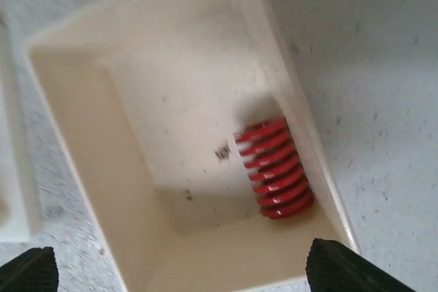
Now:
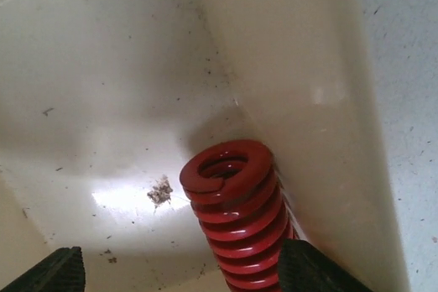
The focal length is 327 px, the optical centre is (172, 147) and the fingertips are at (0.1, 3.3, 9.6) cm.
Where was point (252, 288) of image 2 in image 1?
[273, 204]
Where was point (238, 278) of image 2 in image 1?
[265, 199]
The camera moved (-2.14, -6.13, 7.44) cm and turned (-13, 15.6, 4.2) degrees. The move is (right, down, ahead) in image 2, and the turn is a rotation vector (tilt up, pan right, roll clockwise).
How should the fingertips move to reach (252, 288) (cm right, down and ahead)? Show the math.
Match in image 1: (273, 204)
Lens distortion: small
Without the rotation = (273, 204) rotated by (13, -15.6, -4.2) degrees = (181, 124)
Parallax in y = 124 - 288 = -164 px
Pixels from centre = 124 - 147 = -23 px
Depth = (focal length * move down - pixels from centre * move ahead) / parallax = (327 * (-6.13) - (-23) * 7.44) / (-164) = (-2004.51 - (-171.12)) / (-164) = -1833.39 / (-164) = 11.2 cm
Right of the camera = (x - centre x) * depth / focal length = (252 - 172) * 11.2 / 327 = 2.7 cm
Down from the camera = (y - centre y) * depth / focal length = (288 - 147) * 11.2 / 327 = 4.8 cm
Offset = (right, down, depth) - fingertips = (2.7, 4.8, 11.2) - (0.1, 3.3, 9.6) = (2.6, 1.5, 1.6) cm
Between the fingers? no
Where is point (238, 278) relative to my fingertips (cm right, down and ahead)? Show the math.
Match in image 1: (265, 199)
Lens distortion: small
Without the rotation = (265, 199) rotated by (13, -15.6, -4.2) degrees = (174, 120)
Parallax in y = 120 - 278 = -158 px
Pixels from centre = 120 - 147 = -27 px
Depth = (focal length * move down - pixels from centre * move ahead) / parallax = (327 * (-6.13) - (-27) * 7.44) / (-158) = (-2004.51 - (-200.88)) / (-158) = -1803.63 / (-158) = 11.4 cm
Right of the camera = (x - centre x) * depth / focal length = (238 - 172) * 11.4 / 327 = 2.3 cm
Down from the camera = (y - centre y) * depth / focal length = (278 - 147) * 11.4 / 327 = 4.6 cm
Offset = (right, down, depth) - fingertips = (2.3, 4.6, 11.4) - (0.1, 3.3, 9.6) = (2.2, 1.3, 1.8) cm
Between the fingers? no
